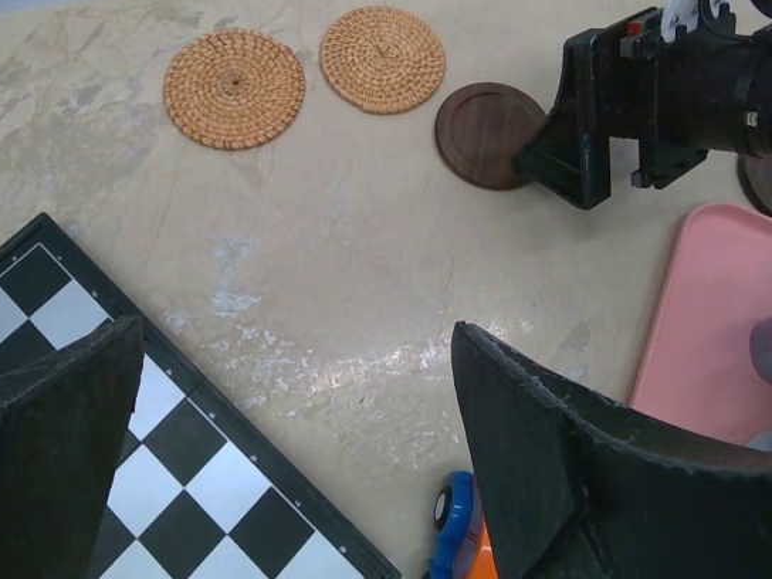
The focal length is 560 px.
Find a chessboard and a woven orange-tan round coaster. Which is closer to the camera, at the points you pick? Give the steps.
Chessboard: at (206, 504), depth ≈ 31.2 cm
Woven orange-tan round coaster: at (234, 85), depth ≈ 42.3 cm
Compare the depths: 31.2 < 42.3
Closer to the camera: chessboard
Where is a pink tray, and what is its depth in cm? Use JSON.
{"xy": [701, 386], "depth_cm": 36.1}
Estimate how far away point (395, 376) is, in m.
0.360
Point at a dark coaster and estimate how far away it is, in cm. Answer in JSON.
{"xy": [486, 121], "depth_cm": 41.8}
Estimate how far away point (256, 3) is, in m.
0.455
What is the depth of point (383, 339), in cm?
36.8
